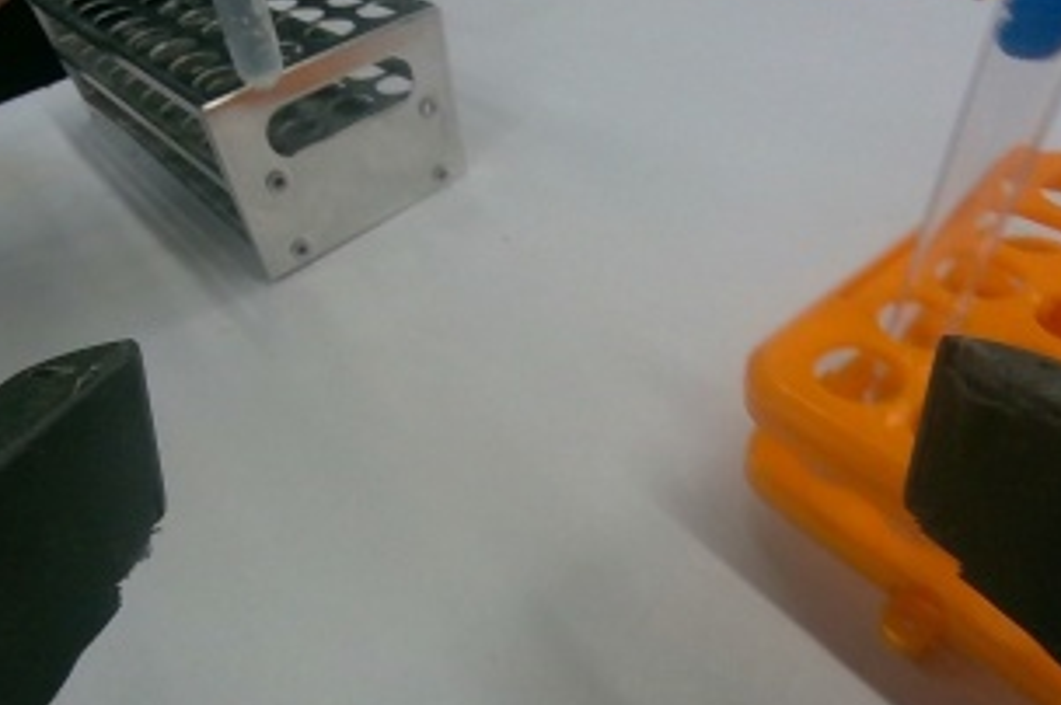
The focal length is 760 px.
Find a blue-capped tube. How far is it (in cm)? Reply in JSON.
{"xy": [975, 176], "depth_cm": 14.3}
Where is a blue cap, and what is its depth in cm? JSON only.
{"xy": [1041, 29], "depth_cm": 12.5}
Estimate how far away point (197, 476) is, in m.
0.237
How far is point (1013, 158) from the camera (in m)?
0.140
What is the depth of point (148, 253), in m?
0.334
